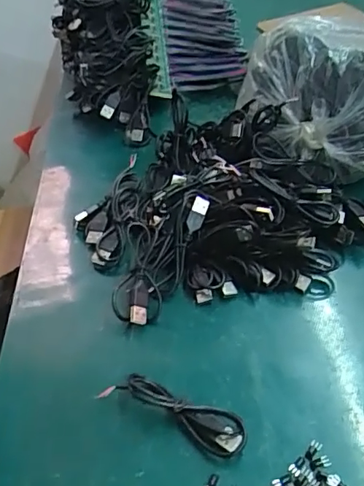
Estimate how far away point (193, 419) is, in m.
0.323
